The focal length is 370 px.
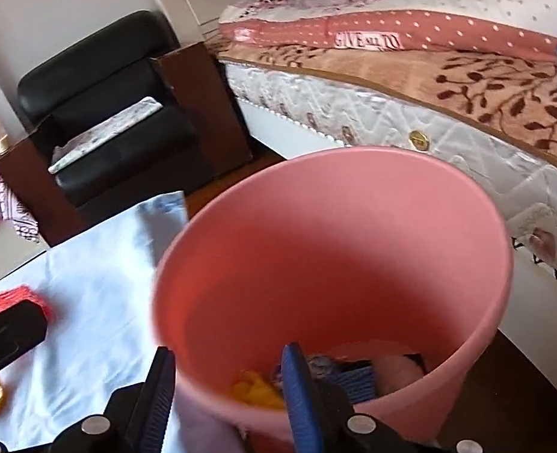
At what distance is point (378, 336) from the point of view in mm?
384

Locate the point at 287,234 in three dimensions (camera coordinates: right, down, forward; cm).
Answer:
(0.8, 0.7, 32.7)

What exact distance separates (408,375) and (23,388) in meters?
0.340

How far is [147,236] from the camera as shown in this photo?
0.333m

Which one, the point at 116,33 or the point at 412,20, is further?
the point at 116,33

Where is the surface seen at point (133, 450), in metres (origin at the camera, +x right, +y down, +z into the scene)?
(-0.030, 0.048, 0.065)

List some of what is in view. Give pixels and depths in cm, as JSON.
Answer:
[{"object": "pink bucket", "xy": [346, 248], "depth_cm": 34.0}, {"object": "pink bin", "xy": [491, 308], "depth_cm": 14.7}]

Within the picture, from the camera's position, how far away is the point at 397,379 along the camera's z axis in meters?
0.296

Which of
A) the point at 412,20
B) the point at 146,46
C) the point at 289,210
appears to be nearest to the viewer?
the point at 289,210

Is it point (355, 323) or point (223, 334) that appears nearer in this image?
point (223, 334)

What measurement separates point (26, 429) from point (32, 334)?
170mm

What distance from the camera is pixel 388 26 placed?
0.546 metres

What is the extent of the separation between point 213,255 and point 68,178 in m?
1.187

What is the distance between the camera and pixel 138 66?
1.600 m

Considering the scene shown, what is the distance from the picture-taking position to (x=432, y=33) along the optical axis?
1.582 feet

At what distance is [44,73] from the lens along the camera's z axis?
1475 mm

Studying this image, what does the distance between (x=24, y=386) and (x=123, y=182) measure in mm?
1184

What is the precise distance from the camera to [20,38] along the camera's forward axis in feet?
4.703
